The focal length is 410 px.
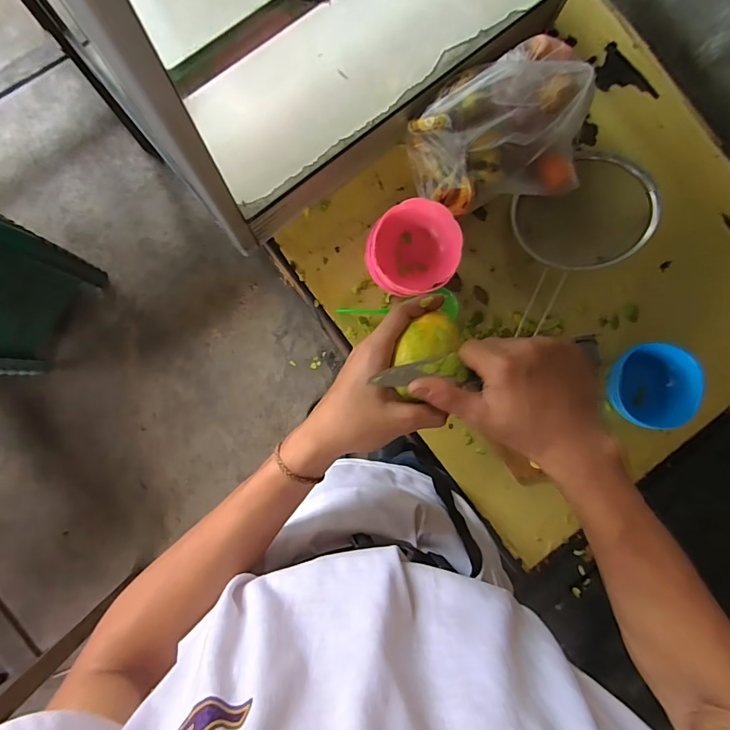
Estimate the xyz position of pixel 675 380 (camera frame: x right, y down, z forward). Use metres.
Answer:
(0.520, 0.026, 0.683)

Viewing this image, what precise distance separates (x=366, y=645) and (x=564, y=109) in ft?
2.477

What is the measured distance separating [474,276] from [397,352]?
45.8cm

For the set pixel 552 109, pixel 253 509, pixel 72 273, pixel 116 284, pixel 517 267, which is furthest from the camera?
pixel 116 284

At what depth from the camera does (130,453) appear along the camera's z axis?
1455mm

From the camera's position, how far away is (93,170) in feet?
5.235

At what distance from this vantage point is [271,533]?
0.323m

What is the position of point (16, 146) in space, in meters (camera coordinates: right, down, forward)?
(-1.360, -0.854, 1.591)

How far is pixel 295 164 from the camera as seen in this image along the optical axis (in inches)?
25.18

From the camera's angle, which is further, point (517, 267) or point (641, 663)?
point (517, 267)

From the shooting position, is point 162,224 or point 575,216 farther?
point 162,224

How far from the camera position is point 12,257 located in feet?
3.534

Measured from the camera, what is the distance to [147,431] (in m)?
1.428

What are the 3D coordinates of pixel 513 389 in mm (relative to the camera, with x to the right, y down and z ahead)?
(105, 18, 287)

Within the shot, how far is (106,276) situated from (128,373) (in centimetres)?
37.4

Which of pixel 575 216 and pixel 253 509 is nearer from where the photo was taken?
pixel 253 509

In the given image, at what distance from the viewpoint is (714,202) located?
0.814 meters

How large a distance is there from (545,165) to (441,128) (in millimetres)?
195

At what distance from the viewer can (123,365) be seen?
1.465m

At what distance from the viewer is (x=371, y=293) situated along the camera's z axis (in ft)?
2.285

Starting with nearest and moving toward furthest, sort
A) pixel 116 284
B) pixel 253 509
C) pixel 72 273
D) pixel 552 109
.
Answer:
pixel 253 509, pixel 552 109, pixel 72 273, pixel 116 284

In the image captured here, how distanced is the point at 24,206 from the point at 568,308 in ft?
6.285

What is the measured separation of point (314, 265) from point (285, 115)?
23.2 centimetres
